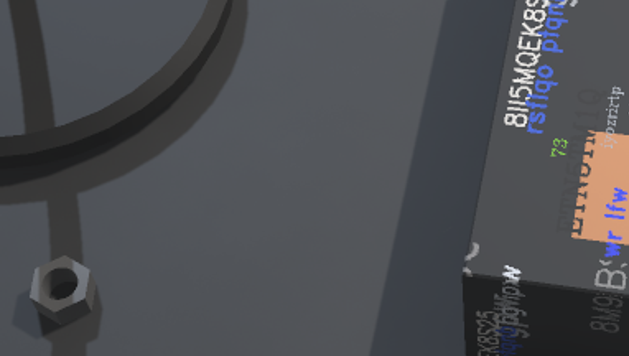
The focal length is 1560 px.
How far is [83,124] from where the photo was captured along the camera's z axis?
56.7 centimetres

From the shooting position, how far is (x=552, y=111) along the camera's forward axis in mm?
500

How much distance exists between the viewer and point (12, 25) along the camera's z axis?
0.593m

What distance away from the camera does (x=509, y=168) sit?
490 mm

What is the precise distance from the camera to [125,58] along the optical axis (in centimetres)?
57.9

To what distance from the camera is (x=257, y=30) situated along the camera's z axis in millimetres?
603

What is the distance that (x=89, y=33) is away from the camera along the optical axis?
0.587m
